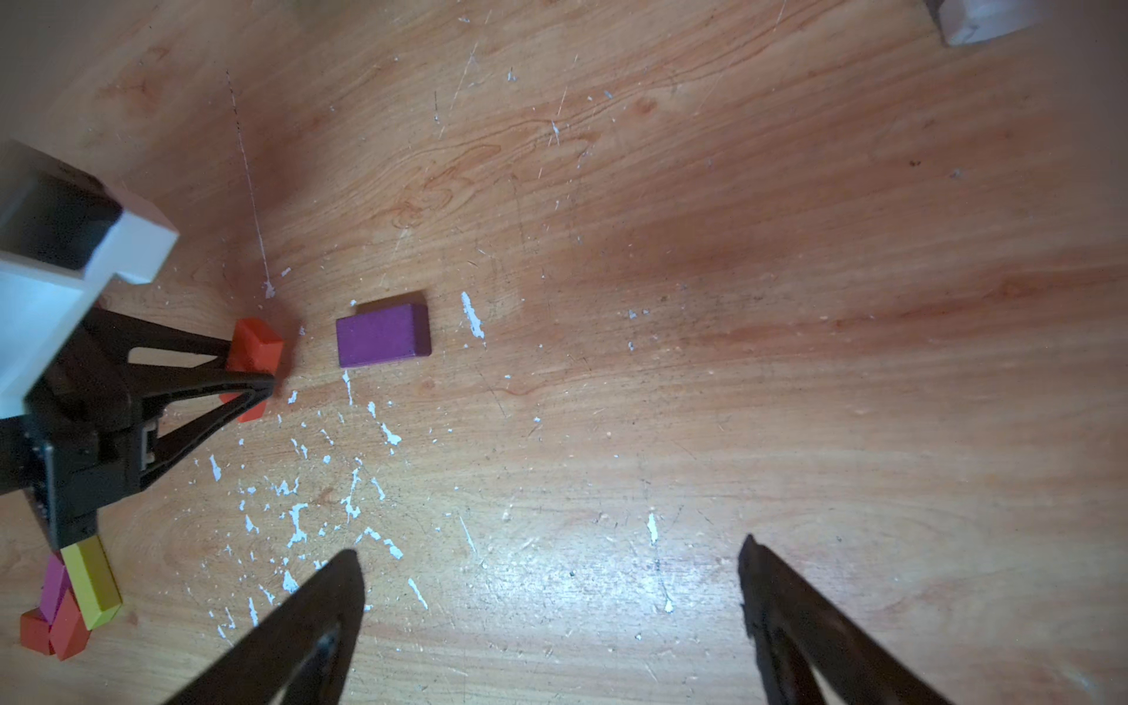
Width across the purple block near column 382, row 336, please.
=> Probably around 0.029 metres.
Identify whichever of the yellow bar near column 84, row 556 and the orange block near column 256, row 343 lies farther from the camera.
=> The yellow bar, it's more distant.
